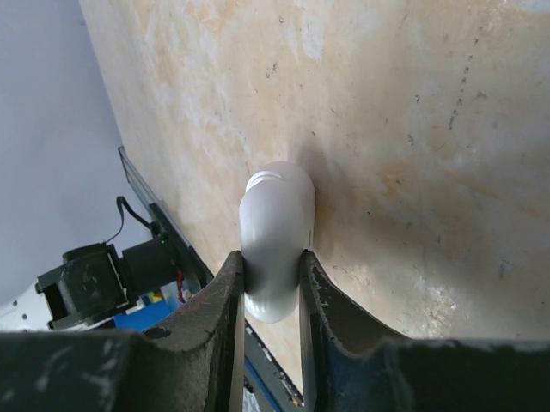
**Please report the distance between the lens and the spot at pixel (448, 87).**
About 8.9 cm

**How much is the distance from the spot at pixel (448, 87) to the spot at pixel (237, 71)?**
About 11.8 cm

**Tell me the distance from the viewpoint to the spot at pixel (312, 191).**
About 15.1 cm

